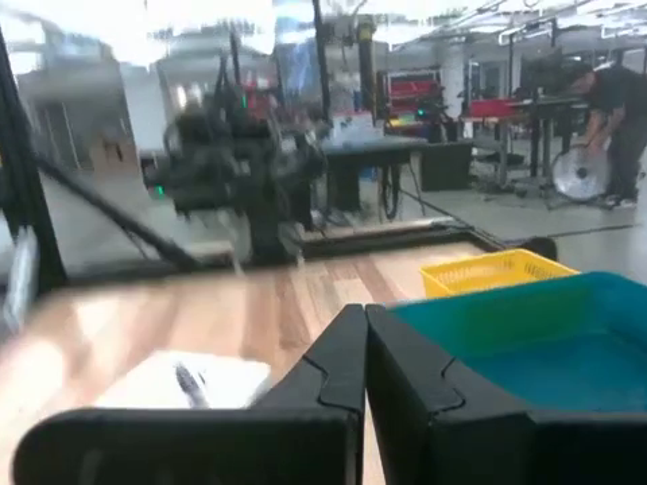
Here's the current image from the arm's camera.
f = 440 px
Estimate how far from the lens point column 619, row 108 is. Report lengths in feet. Maybe 12.9 feet.
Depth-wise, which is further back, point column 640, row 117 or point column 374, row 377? It's point column 640, row 117.
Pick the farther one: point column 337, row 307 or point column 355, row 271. It's point column 355, row 271.
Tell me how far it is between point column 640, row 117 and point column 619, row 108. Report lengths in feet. They're about 0.6 feet apart.
